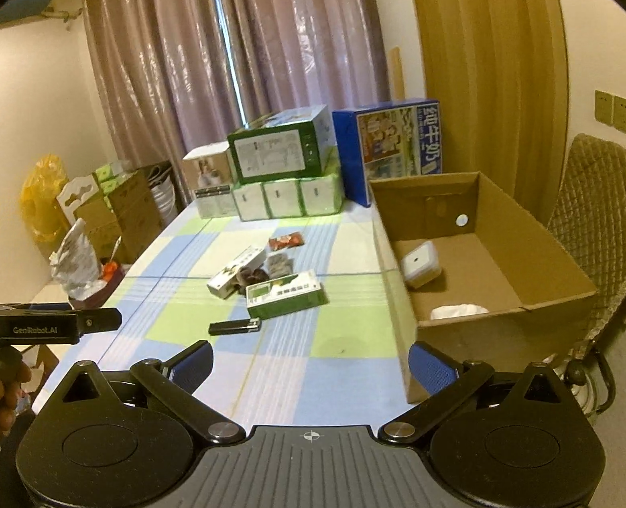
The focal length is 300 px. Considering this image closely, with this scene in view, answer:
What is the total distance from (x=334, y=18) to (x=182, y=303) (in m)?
1.542

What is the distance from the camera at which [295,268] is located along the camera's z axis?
0.547 m

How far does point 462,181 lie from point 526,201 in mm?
563

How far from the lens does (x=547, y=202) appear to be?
31.55 inches

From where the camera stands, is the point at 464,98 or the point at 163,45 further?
the point at 163,45

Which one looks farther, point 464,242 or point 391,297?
point 464,242

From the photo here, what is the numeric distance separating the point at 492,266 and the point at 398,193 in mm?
209

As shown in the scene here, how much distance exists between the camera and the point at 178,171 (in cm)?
170.8

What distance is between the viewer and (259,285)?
1.555 feet

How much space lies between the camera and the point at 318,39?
4.176 ft

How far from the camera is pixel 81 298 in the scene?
38.73 inches

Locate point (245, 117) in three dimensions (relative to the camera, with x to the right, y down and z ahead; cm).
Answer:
(-37.0, -76.6, 153.1)

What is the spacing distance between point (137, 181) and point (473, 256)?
60.42 inches

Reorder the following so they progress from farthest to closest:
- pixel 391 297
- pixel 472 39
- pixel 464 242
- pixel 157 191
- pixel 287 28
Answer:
1. pixel 157 191
2. pixel 287 28
3. pixel 472 39
4. pixel 464 242
5. pixel 391 297

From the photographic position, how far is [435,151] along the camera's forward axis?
72.0 centimetres

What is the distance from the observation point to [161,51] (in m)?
1.334

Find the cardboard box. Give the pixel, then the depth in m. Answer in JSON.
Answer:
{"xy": [488, 274], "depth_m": 0.437}

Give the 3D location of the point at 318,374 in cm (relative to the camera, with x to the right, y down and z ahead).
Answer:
(0.7, 14.8, 35.0)
